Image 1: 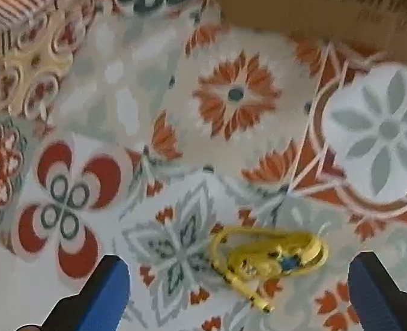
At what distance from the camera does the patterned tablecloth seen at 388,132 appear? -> Roughly 0.186 m.
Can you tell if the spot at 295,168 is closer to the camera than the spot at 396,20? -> No.
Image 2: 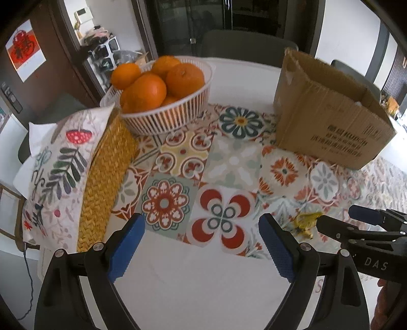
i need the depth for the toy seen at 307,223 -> Roughly 0.184 m.
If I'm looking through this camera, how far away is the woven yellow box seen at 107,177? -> Roughly 0.219 m.
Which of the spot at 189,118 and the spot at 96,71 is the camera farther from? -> The spot at 96,71.
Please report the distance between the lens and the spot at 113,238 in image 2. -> Roughly 0.076 m.
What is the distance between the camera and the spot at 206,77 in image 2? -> Roughly 0.307 m.
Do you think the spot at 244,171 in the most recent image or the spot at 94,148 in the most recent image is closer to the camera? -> The spot at 94,148 in the most recent image.
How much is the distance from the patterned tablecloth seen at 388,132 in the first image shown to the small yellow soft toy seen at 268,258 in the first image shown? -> Roughly 0.096 m.
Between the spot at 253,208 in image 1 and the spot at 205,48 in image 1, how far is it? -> Roughly 0.110 m.
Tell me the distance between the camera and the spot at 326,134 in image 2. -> Roughly 0.191 m.
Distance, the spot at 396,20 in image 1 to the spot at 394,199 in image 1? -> Roughly 0.094 m.
